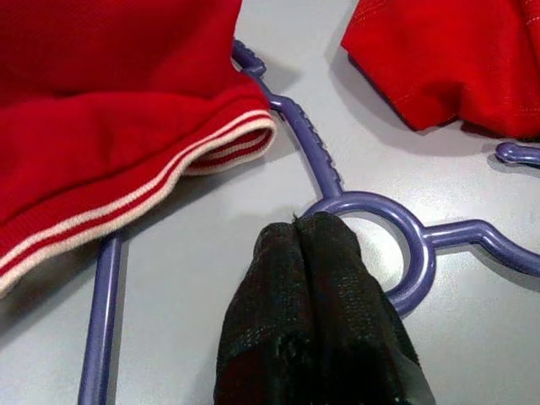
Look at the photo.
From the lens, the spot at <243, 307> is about 6.5 cm away.
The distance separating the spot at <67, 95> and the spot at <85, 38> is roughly 2.1 cm.
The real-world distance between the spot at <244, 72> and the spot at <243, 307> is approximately 12.4 cm.
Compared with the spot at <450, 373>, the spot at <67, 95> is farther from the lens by 2.4 cm.
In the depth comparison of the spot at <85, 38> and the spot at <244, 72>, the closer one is the spot at <85, 38>.
